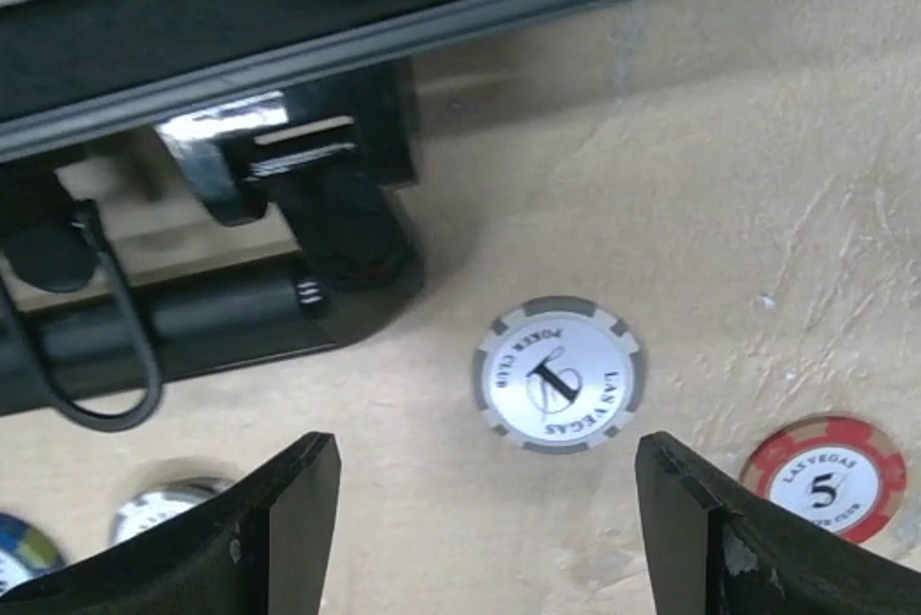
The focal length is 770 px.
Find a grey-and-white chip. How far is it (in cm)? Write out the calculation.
Location: (560, 362)
Endpoints: (474, 375), (643, 375)
Size in the image = 643 - 474 = 169 px
Physical size ≈ 3.9 cm
Depth = focal length · physical size / size in the image = 770 · 3.9 / 169 = 17.8 cm
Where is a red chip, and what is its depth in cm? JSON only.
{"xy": [825, 467], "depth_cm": 18.4}
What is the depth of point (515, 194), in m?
0.16
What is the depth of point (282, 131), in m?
0.11
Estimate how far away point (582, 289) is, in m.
0.17
